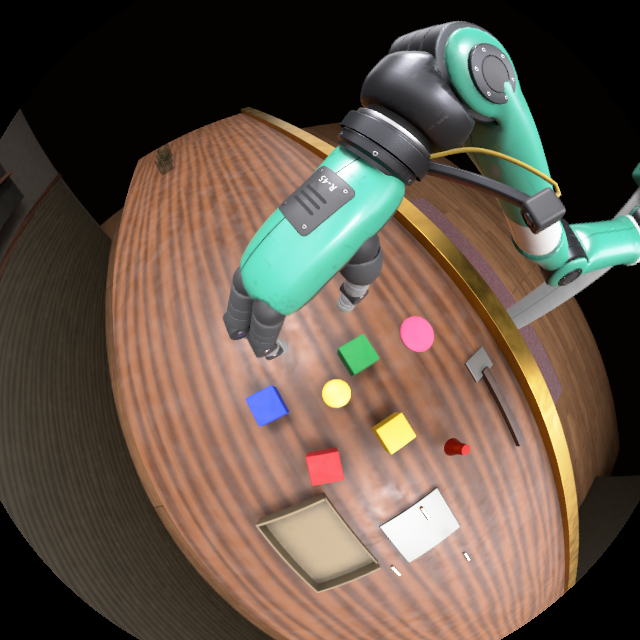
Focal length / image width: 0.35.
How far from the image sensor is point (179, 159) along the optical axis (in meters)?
0.821

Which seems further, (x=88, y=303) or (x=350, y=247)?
(x=88, y=303)

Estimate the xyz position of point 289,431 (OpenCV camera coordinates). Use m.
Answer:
(-0.057, 0.207, 0.372)

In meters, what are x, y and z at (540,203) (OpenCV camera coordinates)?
(0.119, -0.063, 0.064)

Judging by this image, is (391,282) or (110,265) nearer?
(391,282)

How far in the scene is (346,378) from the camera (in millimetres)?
411

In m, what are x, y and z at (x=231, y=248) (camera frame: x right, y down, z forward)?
(-0.235, -0.190, 0.534)

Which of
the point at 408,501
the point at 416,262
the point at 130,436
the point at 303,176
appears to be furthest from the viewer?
the point at 130,436

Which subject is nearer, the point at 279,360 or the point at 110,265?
the point at 279,360

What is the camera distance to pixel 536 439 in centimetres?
32.4

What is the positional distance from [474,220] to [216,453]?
292.4cm

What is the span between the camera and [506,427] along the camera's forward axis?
35.1cm

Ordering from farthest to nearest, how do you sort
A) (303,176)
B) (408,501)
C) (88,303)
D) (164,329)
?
1. (88,303)
2. (303,176)
3. (164,329)
4. (408,501)

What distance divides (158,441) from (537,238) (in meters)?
0.737

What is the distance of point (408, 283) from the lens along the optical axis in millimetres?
491

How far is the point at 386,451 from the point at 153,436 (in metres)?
0.501

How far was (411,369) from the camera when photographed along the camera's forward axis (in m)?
0.415

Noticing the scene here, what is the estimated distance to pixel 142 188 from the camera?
0.735m

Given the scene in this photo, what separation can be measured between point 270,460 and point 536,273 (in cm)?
311.8

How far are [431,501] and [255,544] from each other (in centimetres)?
36.9

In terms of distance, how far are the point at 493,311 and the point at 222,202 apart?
85.8 centimetres

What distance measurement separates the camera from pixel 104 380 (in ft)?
3.909

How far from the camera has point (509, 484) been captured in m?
0.290
